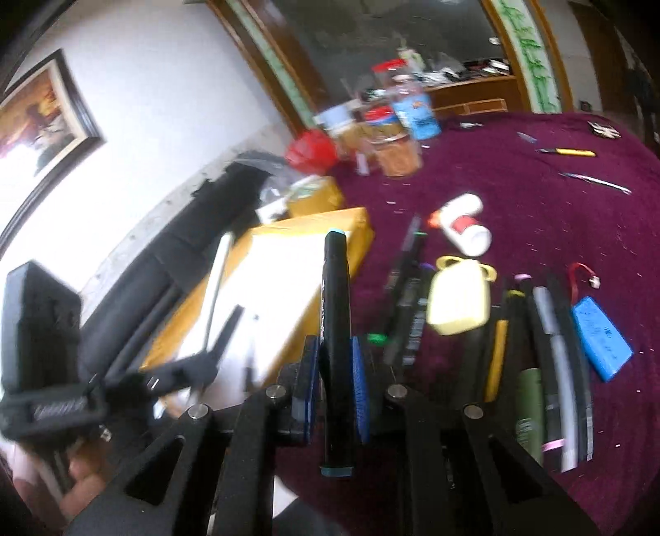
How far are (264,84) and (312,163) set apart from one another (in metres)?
0.90

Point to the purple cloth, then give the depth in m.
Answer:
(536, 231), 0.210 m

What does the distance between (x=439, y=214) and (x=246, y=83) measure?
1.98 metres

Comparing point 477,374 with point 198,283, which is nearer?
point 477,374

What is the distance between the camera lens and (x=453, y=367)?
167 mm

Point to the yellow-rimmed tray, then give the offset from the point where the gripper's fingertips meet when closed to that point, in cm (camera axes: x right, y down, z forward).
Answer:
(330, 223), offset (-0.2, -11.8, 24.1)

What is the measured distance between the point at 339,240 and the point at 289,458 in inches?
6.84

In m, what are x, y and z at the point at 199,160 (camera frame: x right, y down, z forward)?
(-0.831, -0.745, 1.321)

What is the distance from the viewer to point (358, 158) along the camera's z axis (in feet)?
1.64

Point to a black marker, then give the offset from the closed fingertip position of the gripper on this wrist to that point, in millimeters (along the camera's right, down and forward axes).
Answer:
(336, 330), offset (2, -11, -7)

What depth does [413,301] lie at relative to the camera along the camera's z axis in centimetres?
21.6

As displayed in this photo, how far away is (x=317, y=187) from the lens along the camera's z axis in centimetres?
46.2

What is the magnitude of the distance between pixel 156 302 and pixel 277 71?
167.0cm

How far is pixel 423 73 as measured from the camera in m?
0.94

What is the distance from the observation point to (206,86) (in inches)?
48.05

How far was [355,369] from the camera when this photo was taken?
97 millimetres

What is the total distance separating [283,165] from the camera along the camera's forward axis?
51.26 inches

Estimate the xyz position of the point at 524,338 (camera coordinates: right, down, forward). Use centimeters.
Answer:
(13.7, 4.3, 13.7)

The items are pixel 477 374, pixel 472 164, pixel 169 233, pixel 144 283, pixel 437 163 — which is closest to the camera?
pixel 477 374

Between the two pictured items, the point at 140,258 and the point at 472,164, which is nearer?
the point at 472,164
